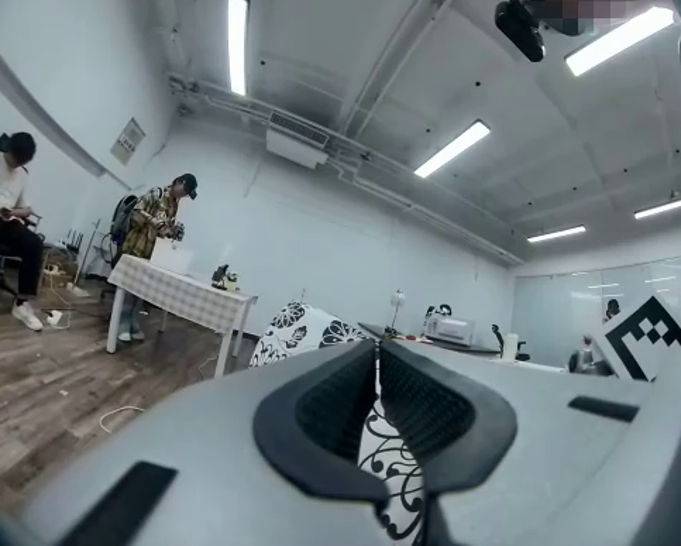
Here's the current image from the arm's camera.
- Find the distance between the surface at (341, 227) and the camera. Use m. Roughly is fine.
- approximately 3.53 m
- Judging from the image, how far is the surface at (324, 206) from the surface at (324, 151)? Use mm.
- approximately 903 mm
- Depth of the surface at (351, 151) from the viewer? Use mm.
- approximately 3025 mm
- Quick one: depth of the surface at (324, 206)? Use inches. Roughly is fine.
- approximately 136 in
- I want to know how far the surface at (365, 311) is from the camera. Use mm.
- approximately 3588 mm
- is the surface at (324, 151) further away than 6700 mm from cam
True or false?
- false
